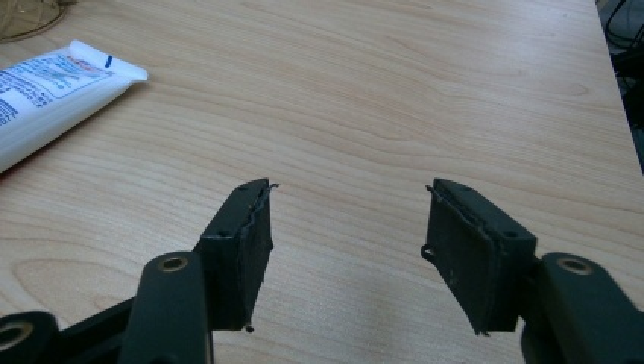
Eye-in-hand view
<question>Is the spot at pixel (x=131, y=196) less than 20 cm out from the lens?</question>
<answer>yes</answer>
<question>What's the z-distance of the spot at pixel (x=514, y=167) from the camera, in cm?</question>
<answer>17.8 cm</answer>
<question>In the actual world, the spot at pixel (x=131, y=196) is how far from the spot at pixel (x=378, y=69), in cm?</question>
<answer>16.5 cm</answer>
<question>Find the depth of the spot at pixel (x=378, y=69). [cm]</question>
<answer>21.9 cm</answer>
<question>Taking depth into account, what's the distance between the spot at pixel (x=251, y=100) and the spot at pixel (x=573, y=111), in cm?</question>
<answer>20.1 cm</answer>
